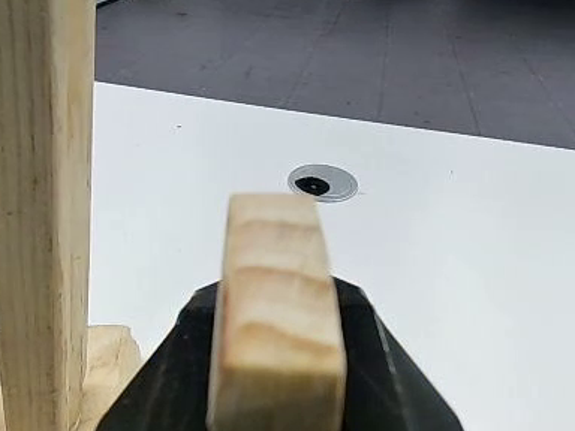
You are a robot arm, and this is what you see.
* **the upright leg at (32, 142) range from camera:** 9.2 cm
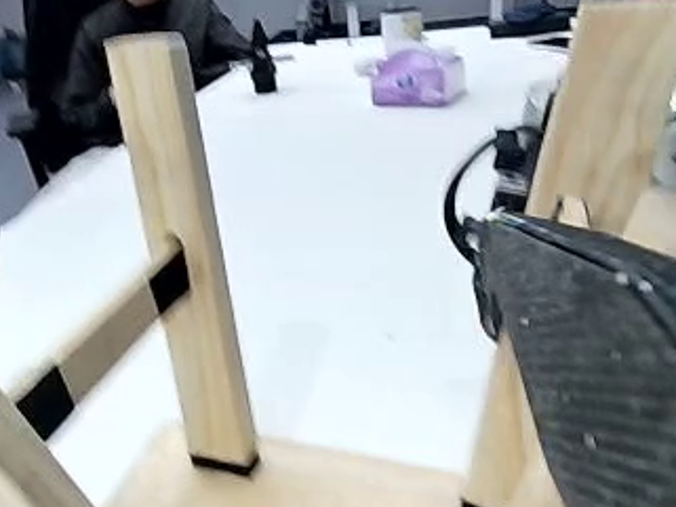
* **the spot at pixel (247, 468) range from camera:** 33.2 cm
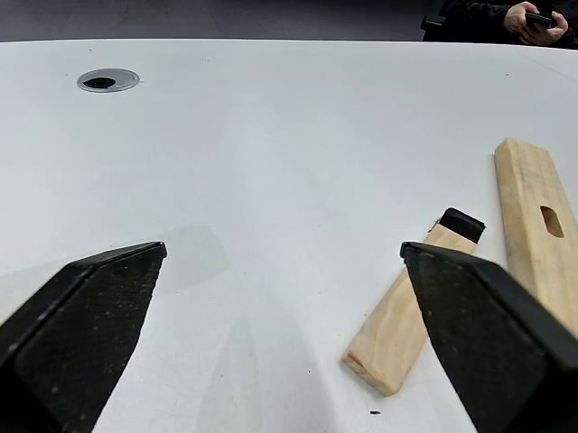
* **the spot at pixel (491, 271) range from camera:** 6.6 cm
